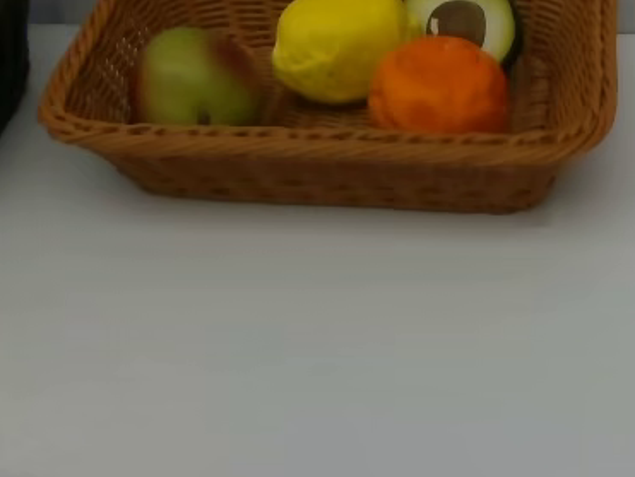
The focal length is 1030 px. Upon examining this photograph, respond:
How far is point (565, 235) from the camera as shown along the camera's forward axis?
1.752ft

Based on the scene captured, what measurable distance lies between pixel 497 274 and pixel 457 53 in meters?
0.12

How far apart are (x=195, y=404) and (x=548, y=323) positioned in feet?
0.56

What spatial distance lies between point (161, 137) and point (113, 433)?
0.15m

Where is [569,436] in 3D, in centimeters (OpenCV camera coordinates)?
(10.9, 8.6, 44.0)

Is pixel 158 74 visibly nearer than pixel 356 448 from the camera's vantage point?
No

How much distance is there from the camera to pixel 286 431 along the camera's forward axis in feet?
1.51

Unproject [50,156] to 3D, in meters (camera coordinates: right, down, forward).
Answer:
(-0.156, -0.048, 0.629)

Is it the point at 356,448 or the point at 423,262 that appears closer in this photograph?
the point at 356,448

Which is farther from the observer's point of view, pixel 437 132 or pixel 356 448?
pixel 437 132

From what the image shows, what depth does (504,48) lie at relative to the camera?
1.870ft

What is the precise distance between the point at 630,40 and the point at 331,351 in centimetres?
31.2

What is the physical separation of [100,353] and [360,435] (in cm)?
13.9

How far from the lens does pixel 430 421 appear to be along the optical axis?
0.45m

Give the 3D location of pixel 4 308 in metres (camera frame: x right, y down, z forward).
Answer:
(-0.158, 0.036, 0.538)

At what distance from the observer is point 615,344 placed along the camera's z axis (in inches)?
18.72

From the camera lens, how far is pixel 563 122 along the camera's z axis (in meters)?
0.55

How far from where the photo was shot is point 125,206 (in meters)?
0.59

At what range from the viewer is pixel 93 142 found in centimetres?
52.6

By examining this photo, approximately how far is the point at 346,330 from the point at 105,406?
0.12 m

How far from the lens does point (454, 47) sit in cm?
54.2
